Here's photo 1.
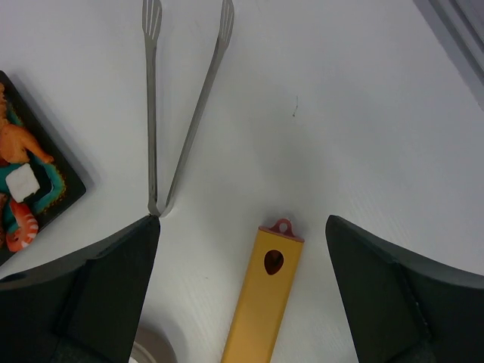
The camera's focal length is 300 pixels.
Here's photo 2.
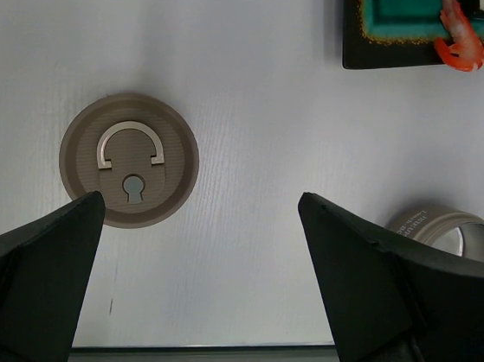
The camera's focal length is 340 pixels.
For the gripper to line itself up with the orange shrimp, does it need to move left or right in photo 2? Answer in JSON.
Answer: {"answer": "right"}
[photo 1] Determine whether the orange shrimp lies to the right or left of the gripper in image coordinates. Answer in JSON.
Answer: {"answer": "left"}
